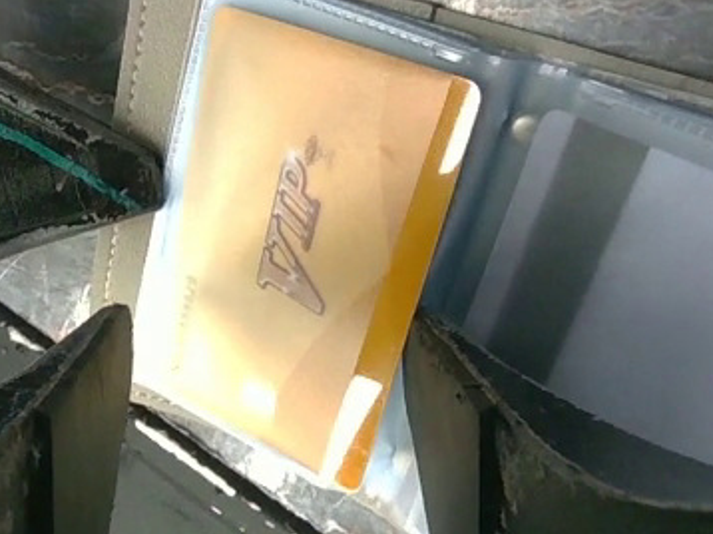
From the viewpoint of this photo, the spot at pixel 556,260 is 145 millimetres away.
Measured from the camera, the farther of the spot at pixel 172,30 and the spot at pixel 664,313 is the spot at pixel 172,30.
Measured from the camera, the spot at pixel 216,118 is 151 millimetres away.
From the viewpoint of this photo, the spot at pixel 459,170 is 137 millimetres away.
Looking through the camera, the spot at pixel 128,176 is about 155 millimetres away.
